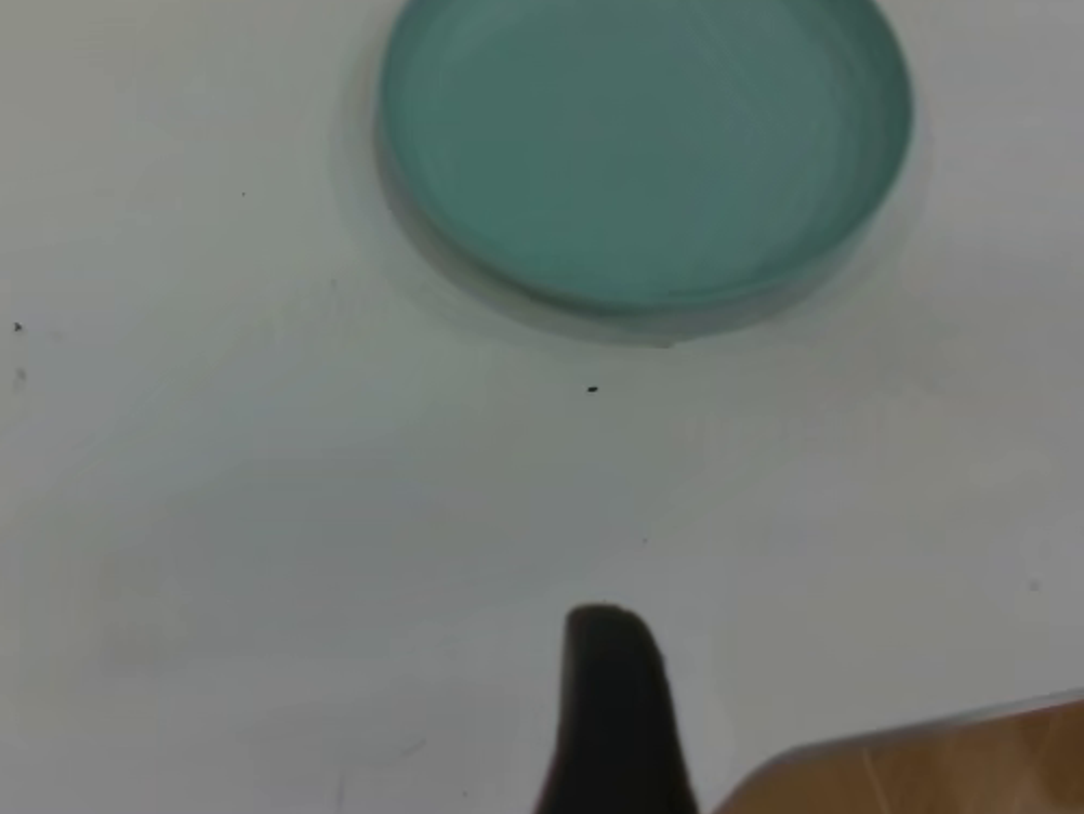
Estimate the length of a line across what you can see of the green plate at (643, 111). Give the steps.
True size ≈ 20.3 cm
Opposite edges: (381, 102), (911, 102)
Size in pixels = 911 - 381 = 530 px
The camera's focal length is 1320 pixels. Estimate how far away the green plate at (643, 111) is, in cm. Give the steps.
Depth = focal length × true size / size in pixels = 1320 × 20.3 / 530 = 50.6 cm
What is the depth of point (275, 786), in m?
0.416
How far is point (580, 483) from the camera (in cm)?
45.8
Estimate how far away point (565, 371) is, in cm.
47.9
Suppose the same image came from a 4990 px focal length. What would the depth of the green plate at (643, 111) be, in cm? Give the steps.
Depth = focal length × true size / size in pixels = 4990 × 20.3 / 530 = 191.1 cm
